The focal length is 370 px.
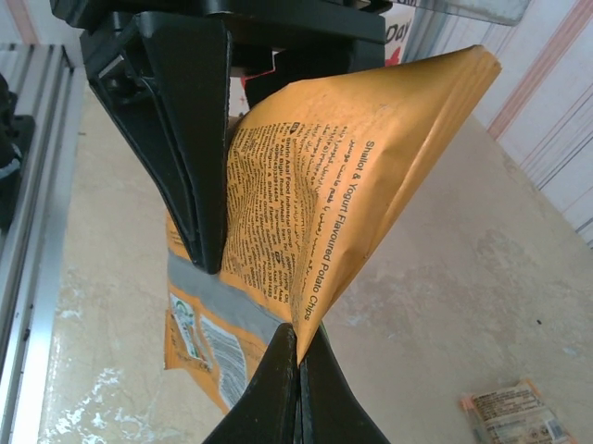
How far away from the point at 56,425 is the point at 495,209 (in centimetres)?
59.9

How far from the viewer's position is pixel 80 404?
0.317m

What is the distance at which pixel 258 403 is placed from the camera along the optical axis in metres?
0.060

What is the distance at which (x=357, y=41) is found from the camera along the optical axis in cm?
11.9

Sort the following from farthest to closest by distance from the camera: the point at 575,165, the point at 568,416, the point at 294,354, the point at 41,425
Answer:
the point at 575,165
the point at 568,416
the point at 41,425
the point at 294,354

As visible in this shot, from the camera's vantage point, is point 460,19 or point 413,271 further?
point 460,19

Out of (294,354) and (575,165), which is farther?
(575,165)

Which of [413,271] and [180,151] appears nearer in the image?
[180,151]

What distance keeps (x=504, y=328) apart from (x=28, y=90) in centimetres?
75.7

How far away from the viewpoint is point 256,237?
0.326 feet

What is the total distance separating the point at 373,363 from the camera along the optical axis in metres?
0.379

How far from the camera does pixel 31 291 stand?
377 mm

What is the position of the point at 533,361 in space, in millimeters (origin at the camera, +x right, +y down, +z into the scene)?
(269, 159, 407)

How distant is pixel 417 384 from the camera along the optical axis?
37.2cm

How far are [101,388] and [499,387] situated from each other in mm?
397

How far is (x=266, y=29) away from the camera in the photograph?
3.98 inches

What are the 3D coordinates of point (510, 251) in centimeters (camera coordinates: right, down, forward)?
(30.2, 4.4, 50.7)

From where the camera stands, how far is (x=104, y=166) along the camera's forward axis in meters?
0.493

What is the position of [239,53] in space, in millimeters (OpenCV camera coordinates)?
(-19, -59, 128)

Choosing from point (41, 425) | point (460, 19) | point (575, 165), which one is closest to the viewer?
point (41, 425)

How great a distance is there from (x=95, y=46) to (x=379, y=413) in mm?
367

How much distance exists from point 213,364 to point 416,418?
0.285 meters
